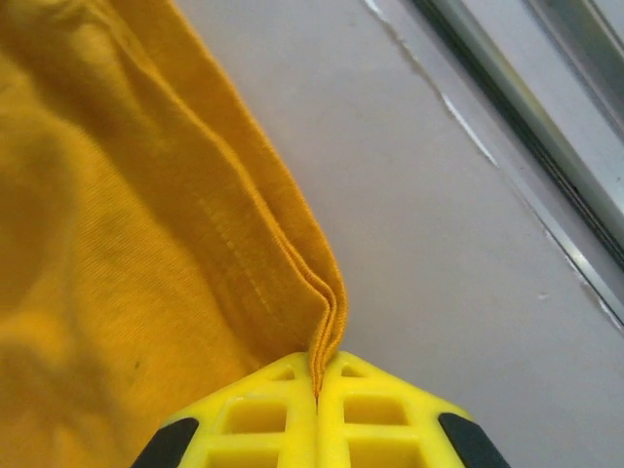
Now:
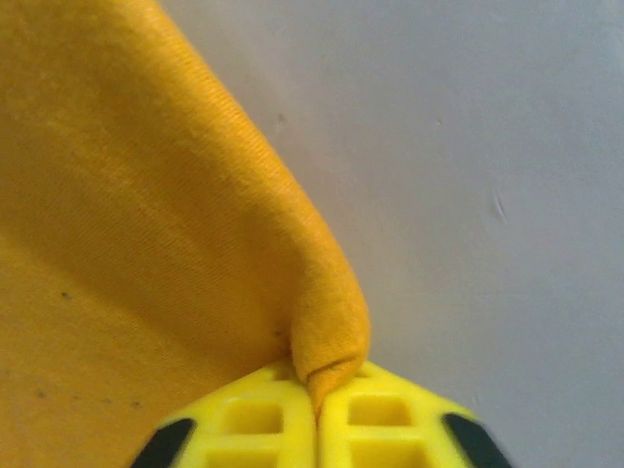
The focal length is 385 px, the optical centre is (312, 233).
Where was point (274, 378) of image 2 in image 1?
moved
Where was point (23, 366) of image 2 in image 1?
out of view
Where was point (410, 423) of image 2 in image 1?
on the gripper
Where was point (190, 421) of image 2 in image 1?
on the gripper
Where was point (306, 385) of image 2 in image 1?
moved
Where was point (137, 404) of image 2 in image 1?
out of view
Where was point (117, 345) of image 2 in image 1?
out of view
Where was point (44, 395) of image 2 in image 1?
out of view
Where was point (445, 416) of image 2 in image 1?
on the gripper
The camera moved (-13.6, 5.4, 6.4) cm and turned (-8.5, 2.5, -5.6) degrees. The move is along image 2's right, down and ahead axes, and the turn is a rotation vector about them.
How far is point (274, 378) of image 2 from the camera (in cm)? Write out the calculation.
In image 1: it moved, so can't triangulate
Depth ~ 7.8 cm
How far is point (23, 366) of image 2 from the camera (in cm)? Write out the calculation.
In image 1: out of view, so can't triangulate
Depth ~ 9.3 cm
